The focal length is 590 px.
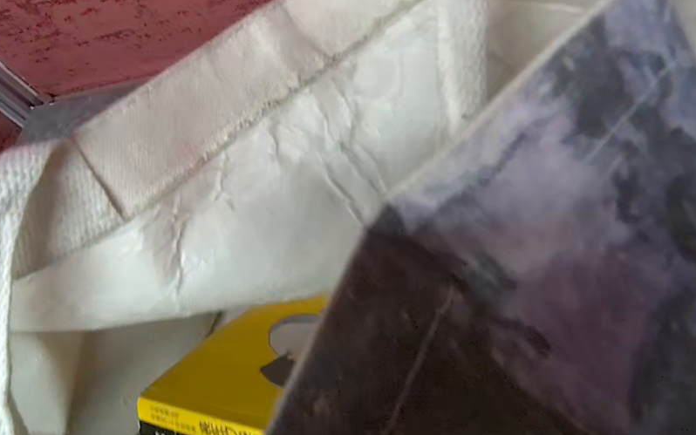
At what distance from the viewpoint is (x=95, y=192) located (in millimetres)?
158

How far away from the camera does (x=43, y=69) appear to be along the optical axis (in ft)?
2.30

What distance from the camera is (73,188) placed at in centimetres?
15.6

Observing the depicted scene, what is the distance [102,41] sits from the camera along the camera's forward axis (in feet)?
2.08

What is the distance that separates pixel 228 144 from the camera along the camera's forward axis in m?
0.17

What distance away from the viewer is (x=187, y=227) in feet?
0.56

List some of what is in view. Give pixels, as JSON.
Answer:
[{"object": "yellow book", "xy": [217, 388]}]
